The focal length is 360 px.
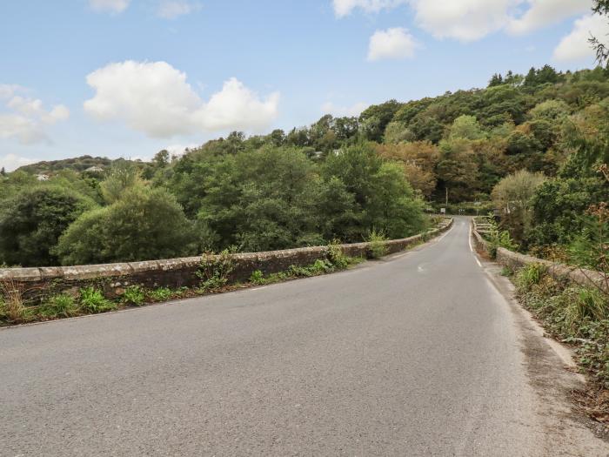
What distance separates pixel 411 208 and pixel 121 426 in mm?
36882

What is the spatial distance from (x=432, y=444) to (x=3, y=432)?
2.96m

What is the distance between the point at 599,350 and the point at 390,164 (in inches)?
1205

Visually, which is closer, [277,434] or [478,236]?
[277,434]

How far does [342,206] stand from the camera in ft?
90.0

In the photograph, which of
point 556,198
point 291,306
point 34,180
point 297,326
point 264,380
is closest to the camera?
point 264,380

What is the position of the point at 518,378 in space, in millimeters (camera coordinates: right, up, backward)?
(2352, -1641, -3936)

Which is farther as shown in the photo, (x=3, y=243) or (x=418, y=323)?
(x=3, y=243)

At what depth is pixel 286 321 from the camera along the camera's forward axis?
19.0 ft

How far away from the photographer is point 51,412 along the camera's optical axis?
2.75 m

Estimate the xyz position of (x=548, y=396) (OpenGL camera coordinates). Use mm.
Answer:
(2379, -1637, -3498)

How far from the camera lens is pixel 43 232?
34219 millimetres

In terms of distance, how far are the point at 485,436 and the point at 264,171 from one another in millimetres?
31900

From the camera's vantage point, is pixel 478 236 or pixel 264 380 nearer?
pixel 264 380

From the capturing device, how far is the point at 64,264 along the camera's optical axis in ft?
101

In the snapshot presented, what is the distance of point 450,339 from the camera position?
17.0 ft

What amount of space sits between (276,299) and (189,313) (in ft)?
6.94

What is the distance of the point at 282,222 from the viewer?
2678cm

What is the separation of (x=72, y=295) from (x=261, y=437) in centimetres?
546

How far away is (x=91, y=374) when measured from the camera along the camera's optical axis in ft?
11.4

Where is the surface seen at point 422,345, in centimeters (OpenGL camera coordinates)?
(158, -156, -480)

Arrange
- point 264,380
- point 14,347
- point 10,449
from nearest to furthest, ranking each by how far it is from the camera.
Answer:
point 10,449
point 264,380
point 14,347

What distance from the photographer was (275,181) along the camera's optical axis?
29.6 m
